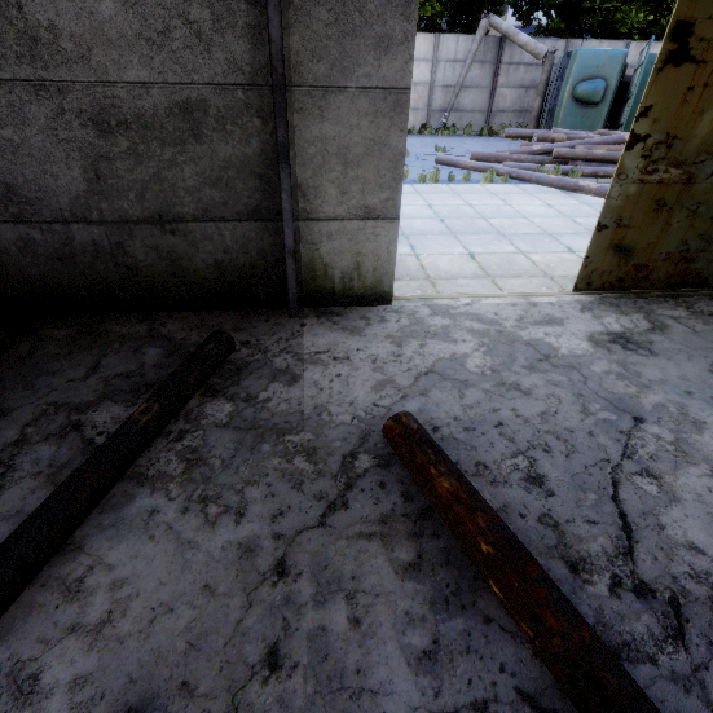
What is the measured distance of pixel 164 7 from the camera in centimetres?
361

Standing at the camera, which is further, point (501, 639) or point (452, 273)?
point (452, 273)

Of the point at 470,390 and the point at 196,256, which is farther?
the point at 196,256

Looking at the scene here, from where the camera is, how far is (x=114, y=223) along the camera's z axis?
464cm

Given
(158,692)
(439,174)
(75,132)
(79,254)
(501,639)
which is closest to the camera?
(158,692)

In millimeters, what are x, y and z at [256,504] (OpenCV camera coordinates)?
(-753, 1112, 3141)

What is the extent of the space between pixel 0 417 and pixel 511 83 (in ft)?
73.5

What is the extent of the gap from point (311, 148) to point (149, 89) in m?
1.62

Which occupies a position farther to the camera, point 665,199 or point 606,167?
point 606,167

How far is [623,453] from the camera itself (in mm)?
3650

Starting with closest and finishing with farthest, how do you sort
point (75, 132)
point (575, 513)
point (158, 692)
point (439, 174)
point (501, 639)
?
point (158, 692) < point (501, 639) < point (575, 513) < point (75, 132) < point (439, 174)

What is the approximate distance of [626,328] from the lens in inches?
211

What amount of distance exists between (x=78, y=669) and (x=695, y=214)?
308 inches

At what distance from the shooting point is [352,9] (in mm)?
3755

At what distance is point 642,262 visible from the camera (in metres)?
5.94

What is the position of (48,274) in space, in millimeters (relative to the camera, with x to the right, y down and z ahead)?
(-3674, -974, 4903)

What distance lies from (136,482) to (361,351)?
2.56 meters

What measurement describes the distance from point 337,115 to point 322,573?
4198 millimetres

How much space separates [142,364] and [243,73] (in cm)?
312

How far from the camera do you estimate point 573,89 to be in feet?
51.6

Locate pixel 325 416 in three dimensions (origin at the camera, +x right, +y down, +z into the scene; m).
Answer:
(-0.29, 0.56, 3.91)

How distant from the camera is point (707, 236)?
19.0 feet

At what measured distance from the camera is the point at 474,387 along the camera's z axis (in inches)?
170
